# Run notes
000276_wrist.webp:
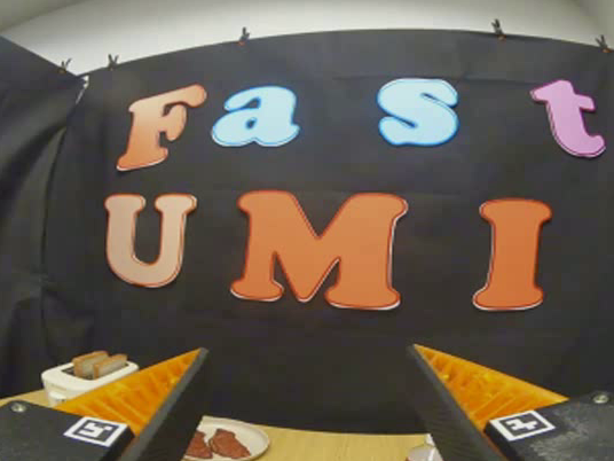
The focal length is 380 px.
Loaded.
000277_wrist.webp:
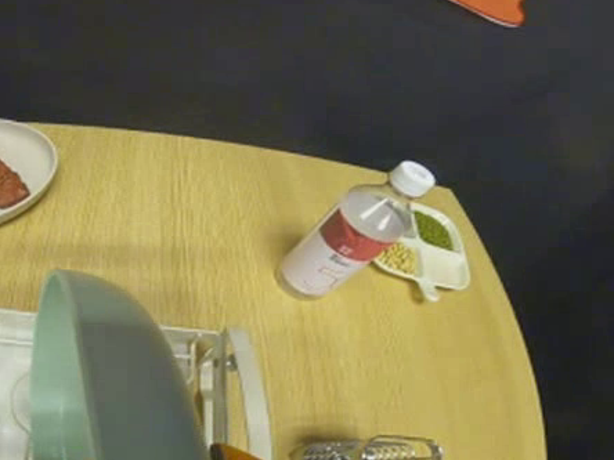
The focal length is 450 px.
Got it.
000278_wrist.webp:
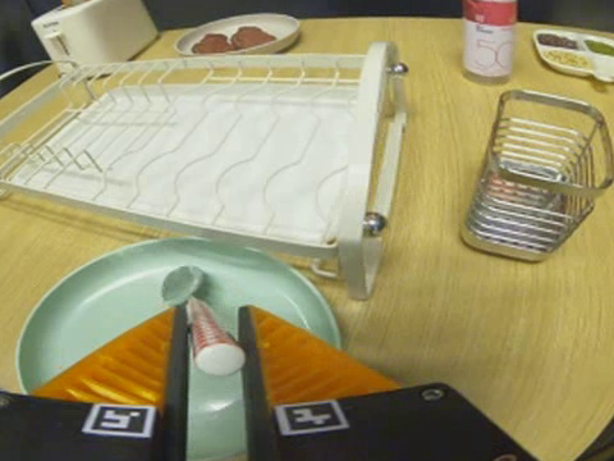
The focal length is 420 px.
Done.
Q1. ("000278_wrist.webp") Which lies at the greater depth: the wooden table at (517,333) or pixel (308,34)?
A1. pixel (308,34)

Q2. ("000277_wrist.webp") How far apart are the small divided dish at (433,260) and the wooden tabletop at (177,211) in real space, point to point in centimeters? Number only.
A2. 30.2

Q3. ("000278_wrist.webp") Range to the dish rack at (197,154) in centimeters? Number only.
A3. 38.1

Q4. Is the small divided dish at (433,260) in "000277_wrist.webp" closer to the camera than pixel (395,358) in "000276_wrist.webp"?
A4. yes

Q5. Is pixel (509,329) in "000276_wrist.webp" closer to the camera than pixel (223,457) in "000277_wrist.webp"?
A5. no

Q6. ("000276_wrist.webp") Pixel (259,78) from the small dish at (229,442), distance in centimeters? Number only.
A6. 91.9

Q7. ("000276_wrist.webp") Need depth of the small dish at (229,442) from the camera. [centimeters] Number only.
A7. 63.9

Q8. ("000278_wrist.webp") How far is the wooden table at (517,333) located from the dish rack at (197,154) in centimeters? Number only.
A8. 32.2

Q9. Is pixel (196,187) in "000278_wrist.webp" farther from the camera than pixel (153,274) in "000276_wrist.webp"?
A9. no

